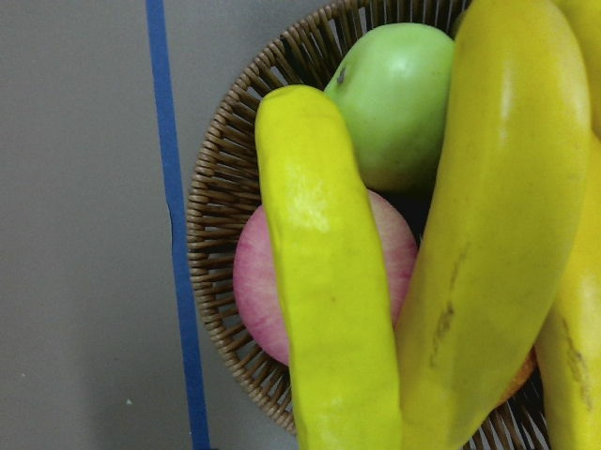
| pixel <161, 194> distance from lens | 24.8 cm |
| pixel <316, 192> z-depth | 13.3 cm |
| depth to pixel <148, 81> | 24.6 cm |
